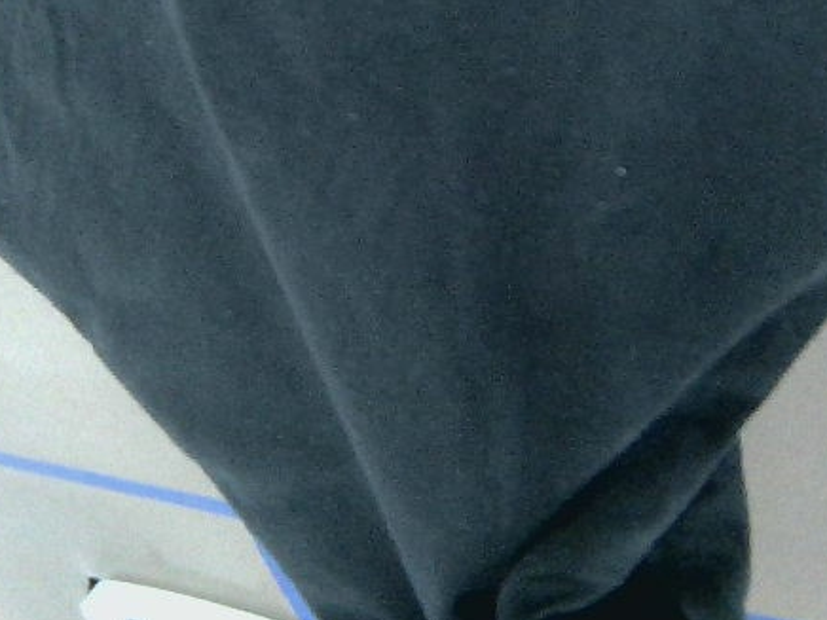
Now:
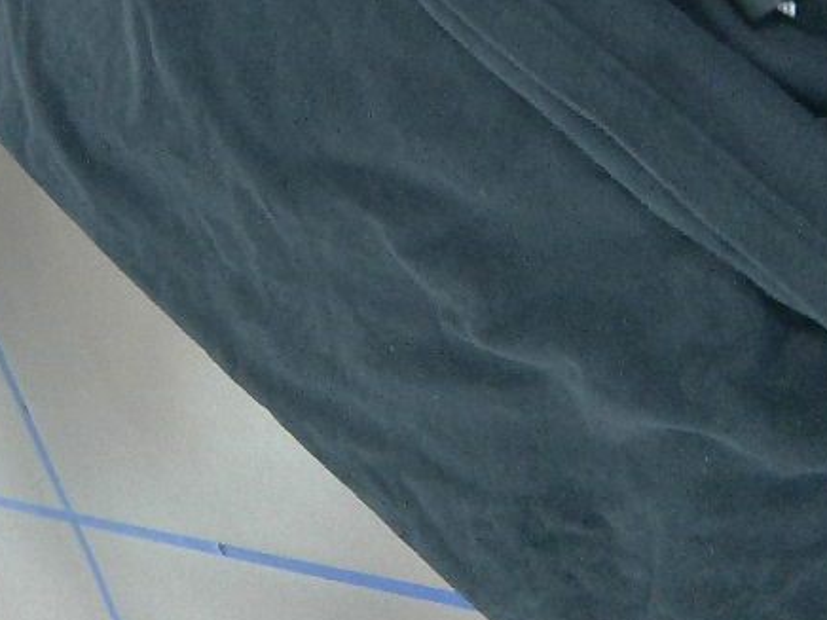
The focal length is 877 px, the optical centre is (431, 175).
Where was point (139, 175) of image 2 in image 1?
out of view
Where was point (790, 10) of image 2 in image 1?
out of view
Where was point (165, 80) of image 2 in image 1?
out of view
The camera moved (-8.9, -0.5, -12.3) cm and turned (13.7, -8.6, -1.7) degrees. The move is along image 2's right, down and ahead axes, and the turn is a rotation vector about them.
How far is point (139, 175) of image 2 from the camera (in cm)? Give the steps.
Match in image 1: out of view, so can't triangulate
Estimated depth ≈ 46.0 cm
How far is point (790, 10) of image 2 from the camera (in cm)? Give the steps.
Match in image 1: out of view, so can't triangulate
Estimated depth ≈ 27.2 cm
